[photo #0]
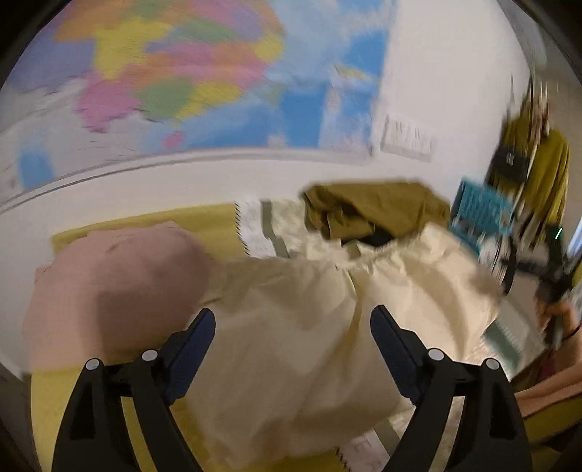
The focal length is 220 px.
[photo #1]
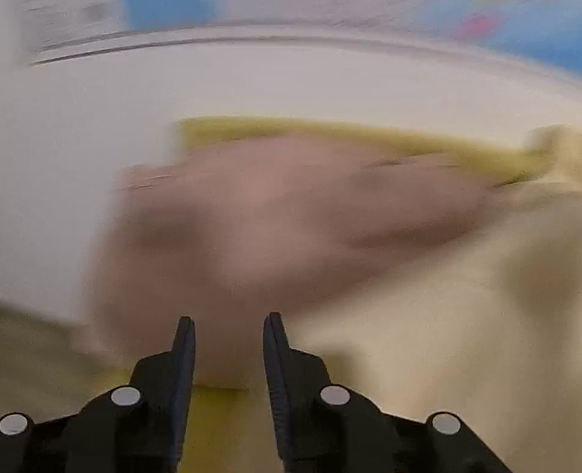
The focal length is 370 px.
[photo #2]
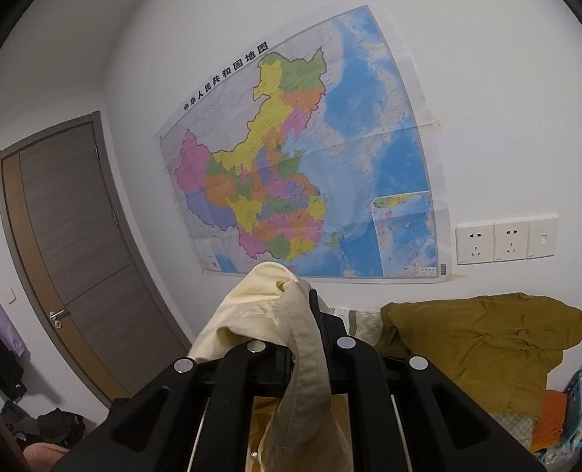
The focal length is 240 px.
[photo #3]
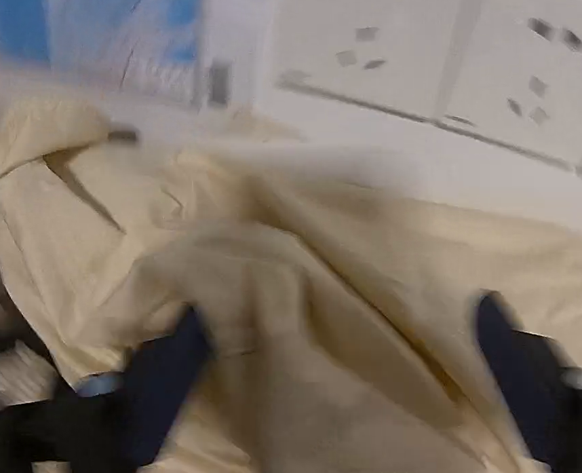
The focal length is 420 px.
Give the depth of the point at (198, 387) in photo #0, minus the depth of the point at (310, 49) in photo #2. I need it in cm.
-21.8 cm
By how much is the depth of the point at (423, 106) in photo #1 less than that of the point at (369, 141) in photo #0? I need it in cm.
10.4 cm
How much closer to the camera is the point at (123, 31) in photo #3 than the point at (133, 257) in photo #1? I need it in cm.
7.4 cm
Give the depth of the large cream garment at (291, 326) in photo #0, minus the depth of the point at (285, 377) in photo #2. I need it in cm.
16.9 cm
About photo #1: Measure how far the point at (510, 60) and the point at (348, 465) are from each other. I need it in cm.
38.4 cm
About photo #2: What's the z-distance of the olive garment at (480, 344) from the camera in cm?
28.0 cm
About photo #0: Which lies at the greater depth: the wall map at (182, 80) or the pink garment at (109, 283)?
the wall map
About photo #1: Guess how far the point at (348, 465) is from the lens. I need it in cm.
5.8 cm
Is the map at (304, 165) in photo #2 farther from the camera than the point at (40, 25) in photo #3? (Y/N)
Y
